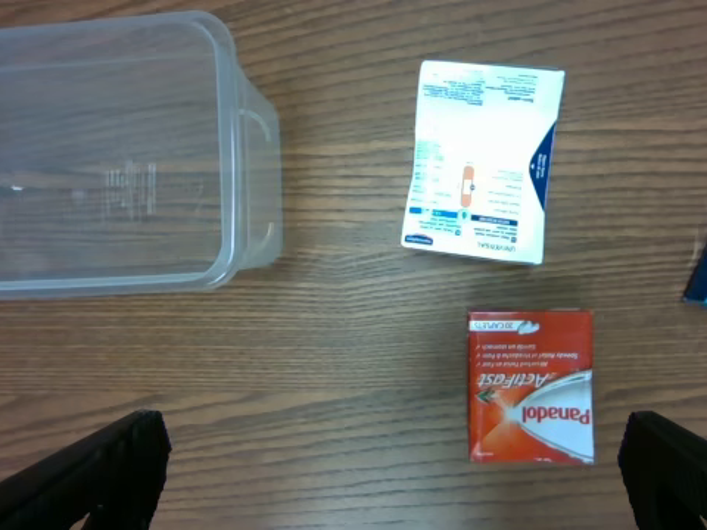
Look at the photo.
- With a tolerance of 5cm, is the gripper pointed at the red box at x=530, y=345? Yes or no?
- No.
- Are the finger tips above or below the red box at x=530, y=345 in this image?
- Below.
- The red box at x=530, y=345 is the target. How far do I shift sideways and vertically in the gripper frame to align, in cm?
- Right 8.1cm; down 8.5cm.
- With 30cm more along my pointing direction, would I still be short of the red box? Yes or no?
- No.
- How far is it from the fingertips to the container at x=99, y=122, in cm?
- About 34.5cm.
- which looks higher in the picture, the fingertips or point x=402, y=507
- The fingertips.
